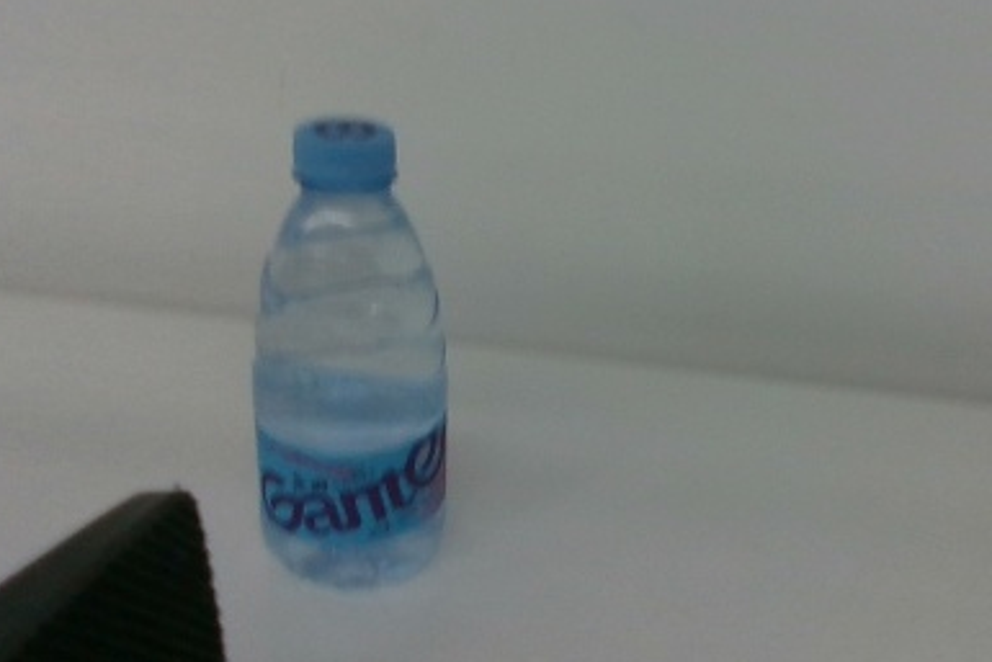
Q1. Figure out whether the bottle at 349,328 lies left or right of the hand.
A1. It's left for the bottle at 349,328.

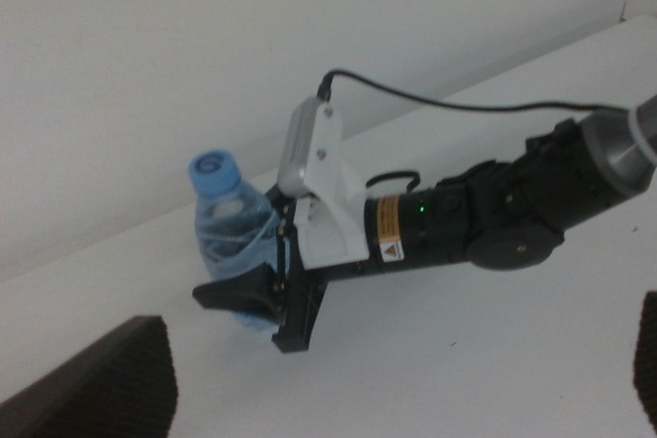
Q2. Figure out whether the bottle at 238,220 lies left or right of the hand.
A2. It's left for the bottle at 238,220.

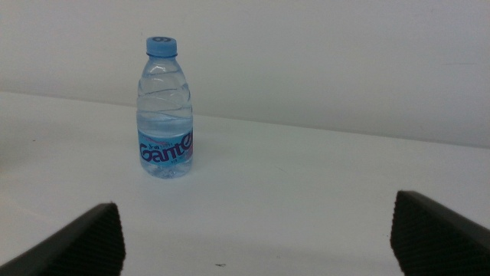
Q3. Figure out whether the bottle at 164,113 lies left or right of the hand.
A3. It's left for the bottle at 164,113.

